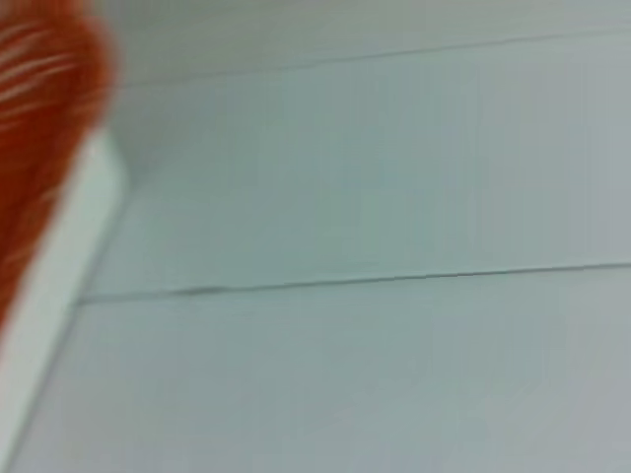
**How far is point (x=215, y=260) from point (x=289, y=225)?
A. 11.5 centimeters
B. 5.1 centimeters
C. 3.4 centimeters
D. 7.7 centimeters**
B. 5.1 centimeters

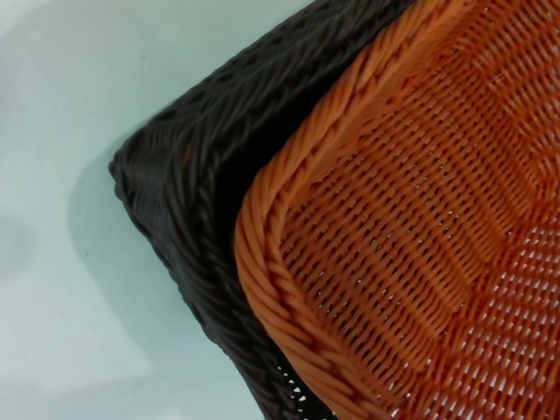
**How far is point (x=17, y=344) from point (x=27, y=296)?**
2.3 centimeters

